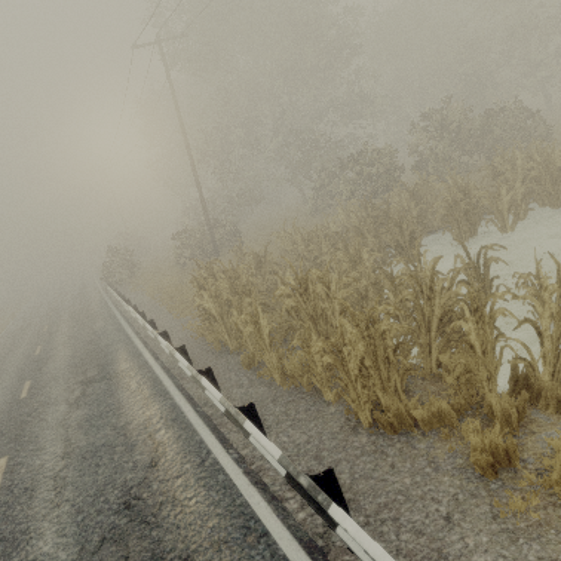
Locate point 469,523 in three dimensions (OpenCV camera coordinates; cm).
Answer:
(169, 225, 475)

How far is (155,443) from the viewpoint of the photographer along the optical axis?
25.2ft

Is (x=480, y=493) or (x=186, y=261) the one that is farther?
(x=186, y=261)

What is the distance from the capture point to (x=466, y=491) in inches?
202

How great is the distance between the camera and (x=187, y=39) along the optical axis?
93.5 feet

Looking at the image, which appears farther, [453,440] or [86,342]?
[86,342]

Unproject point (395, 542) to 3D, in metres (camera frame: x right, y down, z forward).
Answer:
(1.03, 2.48, 4.75)

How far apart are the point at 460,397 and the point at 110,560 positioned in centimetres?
456

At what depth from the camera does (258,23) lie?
2840 centimetres

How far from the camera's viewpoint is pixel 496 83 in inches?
1167

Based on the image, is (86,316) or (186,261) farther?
(186,261)

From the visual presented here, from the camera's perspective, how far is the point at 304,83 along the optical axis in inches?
1183

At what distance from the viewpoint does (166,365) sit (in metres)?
11.8

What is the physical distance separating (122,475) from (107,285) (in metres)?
21.4

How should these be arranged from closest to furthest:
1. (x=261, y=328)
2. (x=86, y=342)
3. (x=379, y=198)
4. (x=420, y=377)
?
(x=420, y=377)
(x=261, y=328)
(x=86, y=342)
(x=379, y=198)

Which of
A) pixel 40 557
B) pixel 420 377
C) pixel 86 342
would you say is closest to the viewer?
pixel 40 557

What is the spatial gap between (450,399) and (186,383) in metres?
5.57

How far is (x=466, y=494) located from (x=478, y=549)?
68 centimetres

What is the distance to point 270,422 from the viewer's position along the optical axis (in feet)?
25.0

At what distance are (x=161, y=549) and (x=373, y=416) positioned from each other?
3045 mm

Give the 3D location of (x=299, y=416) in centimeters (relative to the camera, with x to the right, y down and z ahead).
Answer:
(22, 211, 753)

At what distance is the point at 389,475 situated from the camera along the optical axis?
5.67 metres
